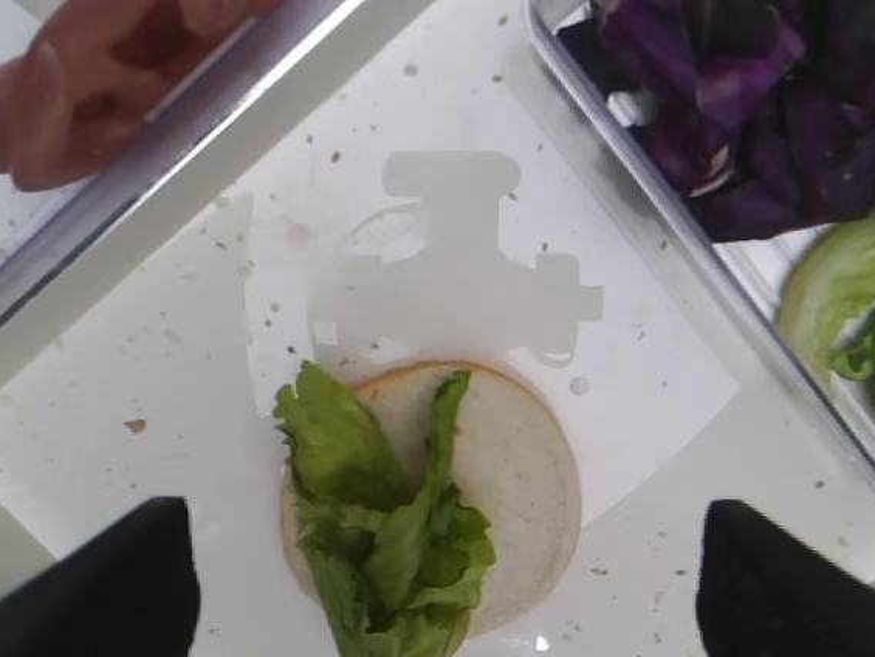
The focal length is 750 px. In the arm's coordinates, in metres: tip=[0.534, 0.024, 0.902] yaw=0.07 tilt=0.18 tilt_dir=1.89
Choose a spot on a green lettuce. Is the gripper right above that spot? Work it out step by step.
Green lettuce: pixel (401, 558)
Where the gripper would land: (460, 385)
Error right in the image: about -0.015 m
Error up in the image: about -0.044 m
Image right, in the arm's axes = (cos(yaw), sin(yaw)) = (cos(0.07), sin(0.07)) = (0.998, 0.070)
Image up, in the arm's axes = (-sin(yaw), cos(yaw)) = (-0.070, 0.998)
Move = error right * image right + error up * image up = -0.015 * (0.998, 0.070) + (-0.044) * (-0.070, 0.998) = (-0.012, -0.045) m
Goal = tip + move = (0.534, 0.024) + (-0.012, -0.045) = (0.522, -0.021) m
Length of the move = sqrt((-0.012)^2 + (-0.045)^2) = 0.047 m
Lined up (within 0.02 m)? 0.047 >= 0.02, so no
